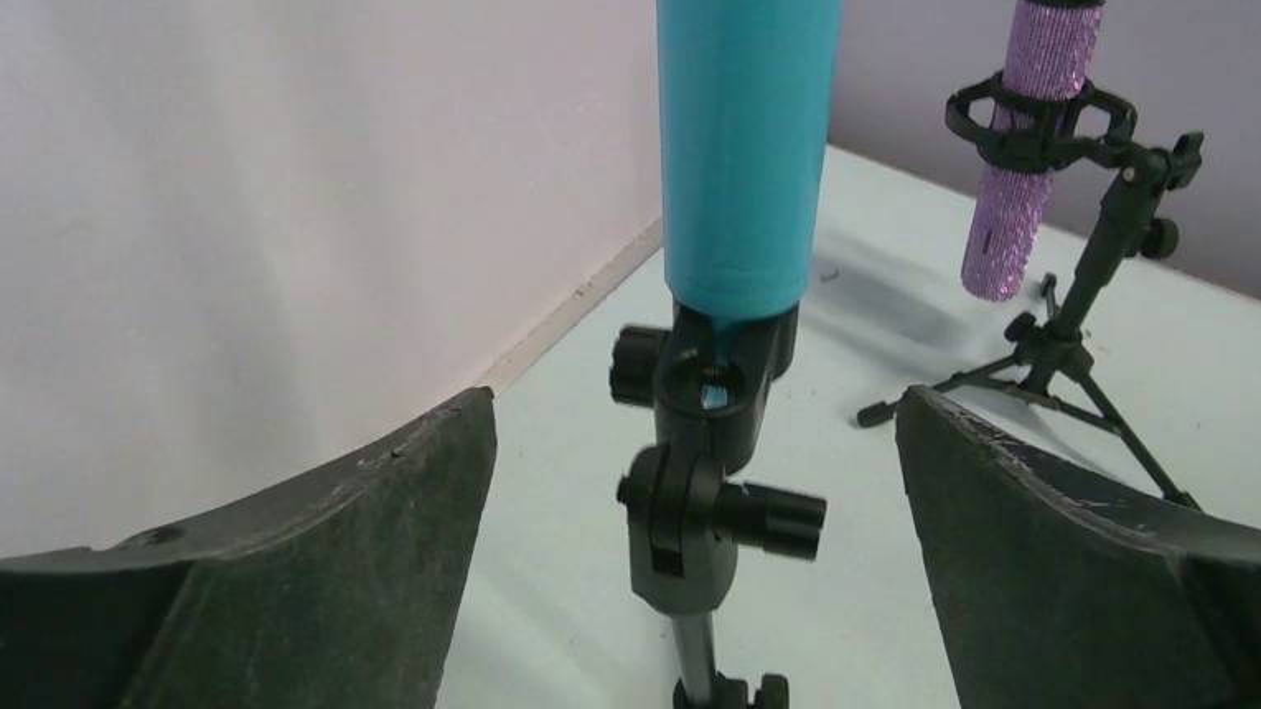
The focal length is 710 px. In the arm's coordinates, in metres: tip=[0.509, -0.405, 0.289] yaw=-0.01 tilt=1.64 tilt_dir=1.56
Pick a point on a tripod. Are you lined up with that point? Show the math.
Tripod: pixel (1157, 172)
Going straight down, the gripper lands at: (696, 404)
Gap right in the picture ≈ 0.204 m
Gap up in the picture ≈ 0.181 m
Picture right, in the arm's axes = (cos(yaw), sin(yaw)) = (cos(-0.01), sin(-0.01)) = (1.000, -0.010)
Picture up, in the arm's axes = (-sin(yaw), cos(yaw)) = (0.010, 1.000)
Move = gap right · picture right + gap up · picture up = 0.204 · (1.000, -0.010) + 0.181 · (0.010, 1.000) = (0.206, 0.179) m
Target = tip + move = (0.509, -0.405) + (0.206, 0.179) = (0.715, -0.226) m
Distance to move = √(0.206² + 0.179²) = 0.273 m
Lined up (within 0.02 m)? 0.273 ≥ 0.02, so no
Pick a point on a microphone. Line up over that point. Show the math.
Microphone: pixel (1045, 56)
Going straight down, the gripper lands at: (696, 404)
Gap right in the picture ≈ 0.170 m
Gap up in the picture ≈ 0.252 m
Picture right, in the arm's axes = (cos(yaw), sin(yaw)) = (cos(-0.01), sin(-0.01)) = (1.000, -0.010)
Picture up, in the arm's axes = (-sin(yaw), cos(yaw)) = (0.010, 1.000)
Move = gap right · picture right + gap up · picture up = 0.170 · (1.000, -0.010) + 0.252 · (0.010, 1.000) = (0.173, 0.250) m
Target = tip + move = (0.509, -0.405) + (0.173, 0.250) = (0.682, -0.155) m
Distance to move = √(0.173² + 0.250²) = 0.304 m
Lined up before the move (within 0.02 m)? 0.304 ≥ 0.02, so no
